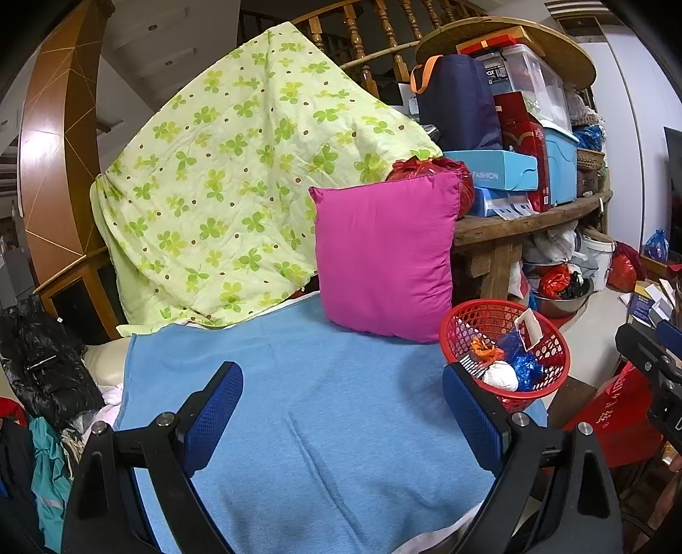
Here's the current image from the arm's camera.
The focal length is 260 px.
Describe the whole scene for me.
A cluttered indoor space has a flat surface covered in blue fabric, with a magenta pillow and a red plastic basket of small items on it. A light green sheet with a leafy pattern is draped behind, and a wooden table to the right is piled with boxes, bags and bins. Black gripper arms with blue pads reach in from the bottom of the frame.
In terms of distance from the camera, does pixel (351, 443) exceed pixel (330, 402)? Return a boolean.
False
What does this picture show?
It shows robot grippers in front of a blue-covered surface in a cluttered room, with a pillow and a basket of small items near the back.
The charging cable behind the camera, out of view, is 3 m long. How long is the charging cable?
The charging cable is 3 m long.
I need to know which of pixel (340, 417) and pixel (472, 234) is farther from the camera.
Pixel (472, 234)
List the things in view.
Pink pillow, red basket, blue cover, green patterned sheet, wooden table, boxes, bags, a black puffy jacket, wooden railing and black grippers with blue pads.
